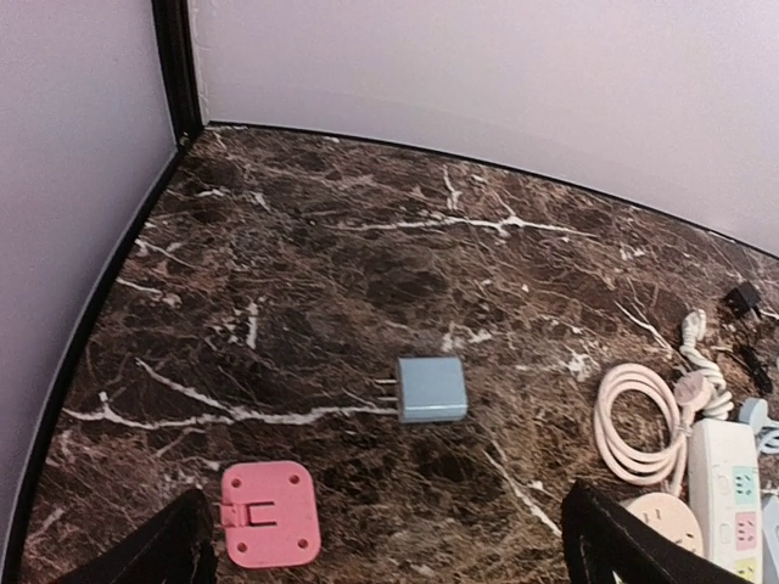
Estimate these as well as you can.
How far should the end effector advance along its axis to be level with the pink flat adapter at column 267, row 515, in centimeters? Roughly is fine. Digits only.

8

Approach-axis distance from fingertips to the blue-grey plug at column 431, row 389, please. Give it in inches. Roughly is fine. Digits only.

6

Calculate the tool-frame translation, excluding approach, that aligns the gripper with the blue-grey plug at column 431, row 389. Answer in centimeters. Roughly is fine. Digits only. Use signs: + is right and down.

3, 8

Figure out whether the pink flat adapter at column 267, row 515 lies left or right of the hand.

left

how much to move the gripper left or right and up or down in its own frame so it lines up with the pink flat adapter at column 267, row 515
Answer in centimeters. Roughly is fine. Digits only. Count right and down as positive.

-7, 12

